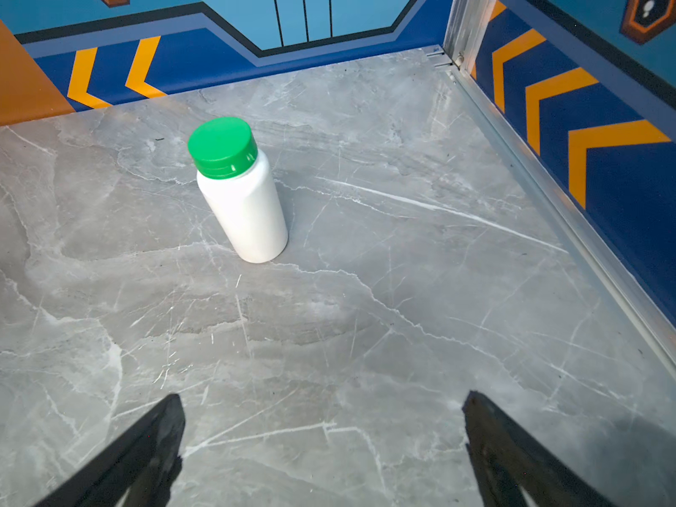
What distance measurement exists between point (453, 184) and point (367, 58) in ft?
0.791

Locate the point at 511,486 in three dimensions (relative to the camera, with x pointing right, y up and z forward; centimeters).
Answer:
(4.7, -5.9, 8.2)

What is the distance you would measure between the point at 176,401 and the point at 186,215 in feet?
0.748

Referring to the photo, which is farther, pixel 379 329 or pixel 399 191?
pixel 399 191

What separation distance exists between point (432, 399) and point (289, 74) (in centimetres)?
40.4

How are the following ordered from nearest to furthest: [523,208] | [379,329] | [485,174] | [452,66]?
[379,329] < [523,208] < [485,174] < [452,66]

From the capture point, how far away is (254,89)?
378mm

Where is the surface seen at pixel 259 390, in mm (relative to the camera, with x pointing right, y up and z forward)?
(-56, -90, 202)

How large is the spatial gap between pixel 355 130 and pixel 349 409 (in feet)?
0.882

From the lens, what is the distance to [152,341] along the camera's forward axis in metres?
0.219

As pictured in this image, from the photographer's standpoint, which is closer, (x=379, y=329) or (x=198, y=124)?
(x=379, y=329)

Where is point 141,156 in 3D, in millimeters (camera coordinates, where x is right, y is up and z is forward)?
(-232, 107, 321)

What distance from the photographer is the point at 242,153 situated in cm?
16.6

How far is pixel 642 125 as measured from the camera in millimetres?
256

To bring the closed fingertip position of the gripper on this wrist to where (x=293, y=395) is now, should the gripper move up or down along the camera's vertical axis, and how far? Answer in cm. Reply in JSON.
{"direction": "down", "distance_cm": 4.5}

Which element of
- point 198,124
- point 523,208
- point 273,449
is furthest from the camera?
point 198,124

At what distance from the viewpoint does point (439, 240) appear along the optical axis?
257 millimetres

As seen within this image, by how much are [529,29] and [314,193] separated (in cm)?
32.1

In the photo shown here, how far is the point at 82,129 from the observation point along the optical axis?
1.153ft

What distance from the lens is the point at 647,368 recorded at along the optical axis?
20.5 centimetres

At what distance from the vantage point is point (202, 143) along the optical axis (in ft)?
0.554

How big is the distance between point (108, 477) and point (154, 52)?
0.477 metres

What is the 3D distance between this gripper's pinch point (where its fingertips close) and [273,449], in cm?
11.9

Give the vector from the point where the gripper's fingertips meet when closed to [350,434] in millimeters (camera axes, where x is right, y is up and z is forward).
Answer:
(13, -62, 93)

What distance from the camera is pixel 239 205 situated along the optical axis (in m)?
0.186

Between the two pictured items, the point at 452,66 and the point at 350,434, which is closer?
the point at 350,434

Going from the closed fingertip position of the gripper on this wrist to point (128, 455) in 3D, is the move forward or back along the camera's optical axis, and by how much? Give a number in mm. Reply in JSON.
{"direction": "back", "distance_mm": 28}
